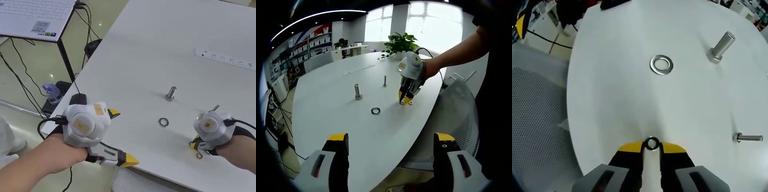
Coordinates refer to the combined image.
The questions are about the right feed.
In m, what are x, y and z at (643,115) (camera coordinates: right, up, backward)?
(0.004, -0.026, -0.131)

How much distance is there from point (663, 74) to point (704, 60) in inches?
3.37

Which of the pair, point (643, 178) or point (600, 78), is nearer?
point (643, 178)

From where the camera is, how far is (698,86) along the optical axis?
0.446ft

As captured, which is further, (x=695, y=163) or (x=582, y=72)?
(x=582, y=72)

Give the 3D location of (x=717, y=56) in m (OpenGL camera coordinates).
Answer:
(0.135, 0.071, -0.134)

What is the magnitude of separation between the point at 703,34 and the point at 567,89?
301mm

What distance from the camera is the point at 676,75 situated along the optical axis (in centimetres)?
14.3

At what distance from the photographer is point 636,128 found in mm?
127

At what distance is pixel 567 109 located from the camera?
0.141 metres

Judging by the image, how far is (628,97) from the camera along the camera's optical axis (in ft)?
0.455

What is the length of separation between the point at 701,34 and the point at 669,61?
12.6 centimetres

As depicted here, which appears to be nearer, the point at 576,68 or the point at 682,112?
the point at 682,112

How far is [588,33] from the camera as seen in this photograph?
7.50 inches

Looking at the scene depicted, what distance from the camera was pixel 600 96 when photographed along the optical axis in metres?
0.142

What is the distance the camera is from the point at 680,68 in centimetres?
14.5

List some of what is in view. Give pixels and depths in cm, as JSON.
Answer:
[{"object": "large bolt", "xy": [719, 47], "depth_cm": 11.5}, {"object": "small washer", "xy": [651, 144], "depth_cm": 11.9}]

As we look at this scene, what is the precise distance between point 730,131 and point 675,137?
0.329 feet
